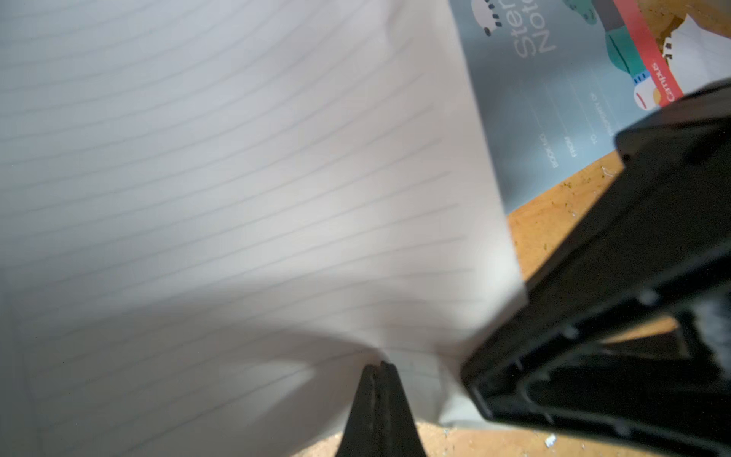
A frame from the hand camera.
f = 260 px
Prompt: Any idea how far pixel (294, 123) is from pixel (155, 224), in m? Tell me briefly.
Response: Pixel (155, 224) lies at a distance from pixel (294, 123) of about 0.06 m.

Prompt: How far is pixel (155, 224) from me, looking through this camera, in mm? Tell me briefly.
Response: The range from the camera to pixel (155, 224) is 92 mm.

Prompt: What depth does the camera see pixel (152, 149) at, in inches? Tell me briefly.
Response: Measured from the camera, pixel (152, 149) is 4 in away.

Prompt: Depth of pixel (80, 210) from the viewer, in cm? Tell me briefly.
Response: Pixel (80, 210) lies at roughly 9 cm from the camera.

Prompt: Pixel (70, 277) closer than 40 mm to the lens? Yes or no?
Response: no

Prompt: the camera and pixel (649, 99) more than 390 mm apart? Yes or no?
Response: no

